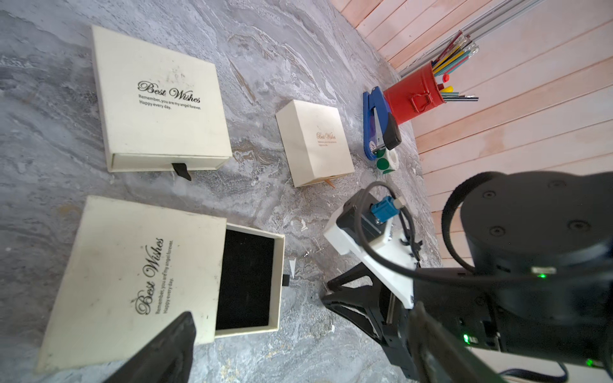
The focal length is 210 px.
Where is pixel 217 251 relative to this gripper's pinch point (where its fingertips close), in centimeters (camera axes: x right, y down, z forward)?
(-5.9, -1.4, 5.7)

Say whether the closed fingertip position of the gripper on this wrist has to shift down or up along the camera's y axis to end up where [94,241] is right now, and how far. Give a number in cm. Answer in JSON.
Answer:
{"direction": "up", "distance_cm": 2.8}

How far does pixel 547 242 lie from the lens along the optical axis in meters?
0.103

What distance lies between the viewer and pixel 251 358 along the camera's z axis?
0.187m

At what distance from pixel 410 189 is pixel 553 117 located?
1.197 ft

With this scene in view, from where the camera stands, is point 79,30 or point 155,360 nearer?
point 155,360

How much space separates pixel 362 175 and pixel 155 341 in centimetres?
35.8

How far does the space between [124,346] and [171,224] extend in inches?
2.44

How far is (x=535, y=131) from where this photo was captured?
0.528 m

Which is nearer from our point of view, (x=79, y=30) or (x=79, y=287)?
(x=79, y=287)

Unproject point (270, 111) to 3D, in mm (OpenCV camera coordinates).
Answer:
(-37, -98, 266)

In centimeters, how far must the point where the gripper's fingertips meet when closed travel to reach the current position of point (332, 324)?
19.4

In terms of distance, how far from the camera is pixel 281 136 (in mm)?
269

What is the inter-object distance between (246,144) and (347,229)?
0.138 m

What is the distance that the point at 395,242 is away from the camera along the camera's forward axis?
171mm

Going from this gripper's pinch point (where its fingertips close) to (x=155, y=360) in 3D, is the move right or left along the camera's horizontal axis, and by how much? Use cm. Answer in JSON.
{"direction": "left", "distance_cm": 4.7}

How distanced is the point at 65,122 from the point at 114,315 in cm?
12.2

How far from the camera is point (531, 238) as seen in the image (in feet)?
0.349

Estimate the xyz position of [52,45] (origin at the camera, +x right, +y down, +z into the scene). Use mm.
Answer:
(-167, -95, 144)

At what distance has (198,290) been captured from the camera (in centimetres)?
13.8

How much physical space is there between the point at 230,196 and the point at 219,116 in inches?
2.72

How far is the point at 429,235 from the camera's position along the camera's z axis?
0.556 m

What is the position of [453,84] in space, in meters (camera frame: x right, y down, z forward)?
(0.464, -0.315, 0.649)

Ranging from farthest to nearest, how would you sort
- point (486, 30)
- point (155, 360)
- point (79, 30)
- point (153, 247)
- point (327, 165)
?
point (486, 30) → point (327, 165) → point (79, 30) → point (153, 247) → point (155, 360)

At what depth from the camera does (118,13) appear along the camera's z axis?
0.575ft

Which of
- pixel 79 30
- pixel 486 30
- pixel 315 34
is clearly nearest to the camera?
pixel 79 30
